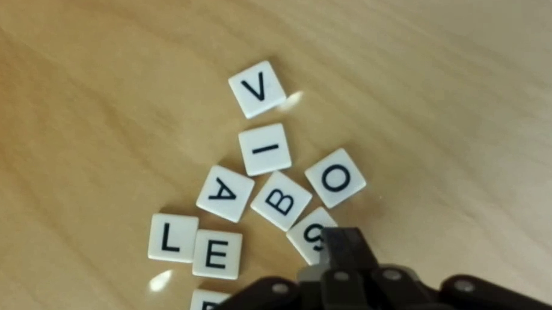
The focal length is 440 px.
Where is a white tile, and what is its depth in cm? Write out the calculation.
Position in the image: (254, 84)
Edges: (236, 100), (278, 79)
Size in pixels = √((278 - 236)² + (100 - 79)²) = 47 px
Actual size ≈ 1.9 cm
Distance = focal length × actual size / size in pixels = 440 × 1.9 / 47 = 17.8 cm
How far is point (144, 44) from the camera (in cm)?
18.7
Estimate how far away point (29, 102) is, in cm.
18.7
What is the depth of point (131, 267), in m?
0.18
